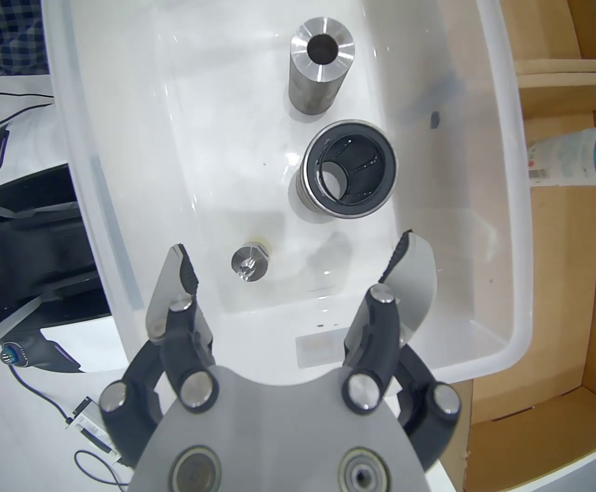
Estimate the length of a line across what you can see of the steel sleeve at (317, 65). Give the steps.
Real span ~ 3.5 cm
Opposite edges: (289, 64), (349, 67)
Span in pixels = sqrt((349 - 289)**2 + (67 - 64)**2) = 60 px
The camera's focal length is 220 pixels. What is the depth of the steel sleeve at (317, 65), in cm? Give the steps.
Depth = focal length * real span / span in pixels = 220 * 3.5 / 60 = 12.8 cm
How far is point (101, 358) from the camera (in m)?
0.457
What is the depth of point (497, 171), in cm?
9.6
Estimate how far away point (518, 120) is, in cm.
8.6
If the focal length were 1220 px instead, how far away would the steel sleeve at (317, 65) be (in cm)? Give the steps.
Depth = focal length * real span / span in pixels = 1220 * 3.5 / 60 = 71.2 cm
